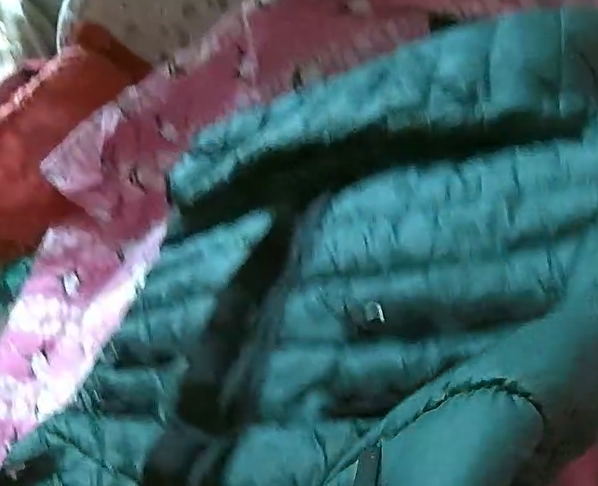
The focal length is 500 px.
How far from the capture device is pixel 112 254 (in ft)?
2.582

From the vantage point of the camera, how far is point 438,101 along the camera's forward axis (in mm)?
329

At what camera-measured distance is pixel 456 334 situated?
209 mm

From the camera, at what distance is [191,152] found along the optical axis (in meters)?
0.525

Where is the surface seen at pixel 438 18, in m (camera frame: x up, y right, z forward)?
(0.238, 0.131, 0.475)

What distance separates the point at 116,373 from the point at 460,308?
31.2 centimetres

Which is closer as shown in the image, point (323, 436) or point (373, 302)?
point (323, 436)

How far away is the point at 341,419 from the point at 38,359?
0.624m

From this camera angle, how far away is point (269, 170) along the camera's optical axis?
41.5 cm

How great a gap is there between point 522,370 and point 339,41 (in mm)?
521

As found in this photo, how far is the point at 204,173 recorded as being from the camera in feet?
1.624

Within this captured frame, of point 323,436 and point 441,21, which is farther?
point 441,21

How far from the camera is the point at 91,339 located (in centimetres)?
57.6

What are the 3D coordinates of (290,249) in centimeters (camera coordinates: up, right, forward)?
(-0.4, -0.6, 34.2)

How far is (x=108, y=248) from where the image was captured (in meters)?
0.793

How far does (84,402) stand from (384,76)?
14.81 inches

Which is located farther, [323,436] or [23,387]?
[23,387]

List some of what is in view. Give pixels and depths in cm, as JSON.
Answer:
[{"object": "red cushion", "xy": [19, 146], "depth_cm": 79.6}]
